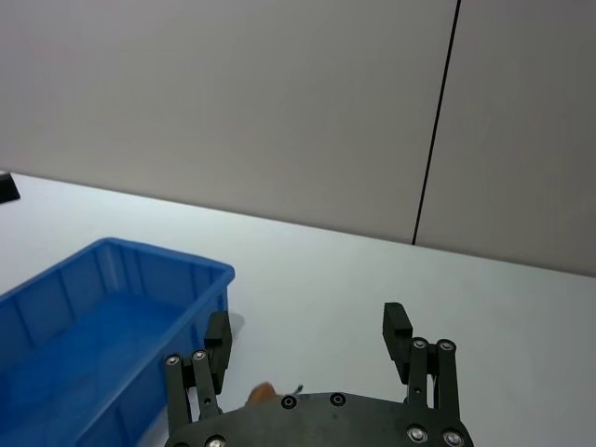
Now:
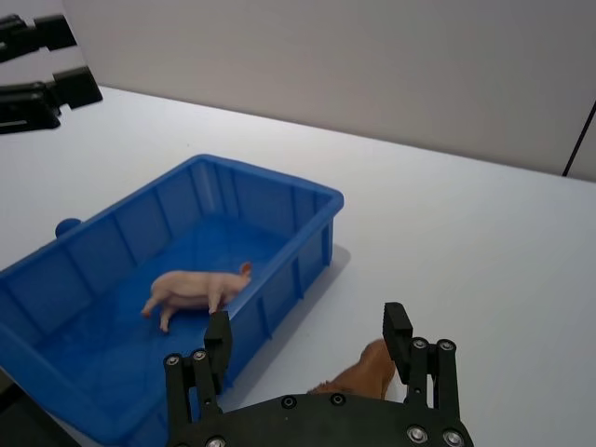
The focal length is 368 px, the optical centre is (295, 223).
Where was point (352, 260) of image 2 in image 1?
[246, 323]
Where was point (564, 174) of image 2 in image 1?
[413, 243]
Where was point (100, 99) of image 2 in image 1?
[18, 197]
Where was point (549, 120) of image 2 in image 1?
[393, 203]
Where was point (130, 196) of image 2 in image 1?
[33, 278]
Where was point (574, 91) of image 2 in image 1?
[405, 182]
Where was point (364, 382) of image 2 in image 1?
hidden
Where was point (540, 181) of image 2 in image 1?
[394, 248]
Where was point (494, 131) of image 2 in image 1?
[358, 211]
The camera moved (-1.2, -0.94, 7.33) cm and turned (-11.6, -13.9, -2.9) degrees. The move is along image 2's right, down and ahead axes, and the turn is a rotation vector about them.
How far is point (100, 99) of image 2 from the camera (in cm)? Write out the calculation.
Same point in image 1: (18, 197)
Lens distortion: small
With the camera's turn undone = (18, 197) rotated by (11.6, 13.9, 2.9) degrees = (135, 118)
Parallax in x = 135 - 100 = 35 px
Pixels from centre = 135 - 295 = -160 px
Depth = (focal length * move right - pixels from centre * move ahead) / parallax = (368 * (-1.2) - (-160) * 7.33) / 35 = (-441.6 - (-1172.8)) / 35 = 731.2 / 35 = 20.9 cm
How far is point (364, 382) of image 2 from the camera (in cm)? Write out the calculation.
Same point in image 1: hidden, so can't triangulate
Depth by eye: about 20.5 cm
